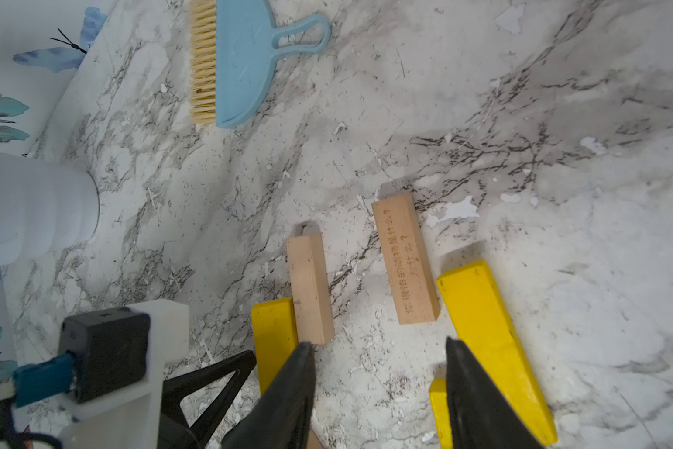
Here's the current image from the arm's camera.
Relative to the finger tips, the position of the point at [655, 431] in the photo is lower.
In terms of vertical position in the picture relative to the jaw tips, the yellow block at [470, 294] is further up.
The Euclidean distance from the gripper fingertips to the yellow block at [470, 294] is 9.3 cm.
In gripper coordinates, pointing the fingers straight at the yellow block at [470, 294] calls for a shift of 5.6 cm right and 3.6 cm down.
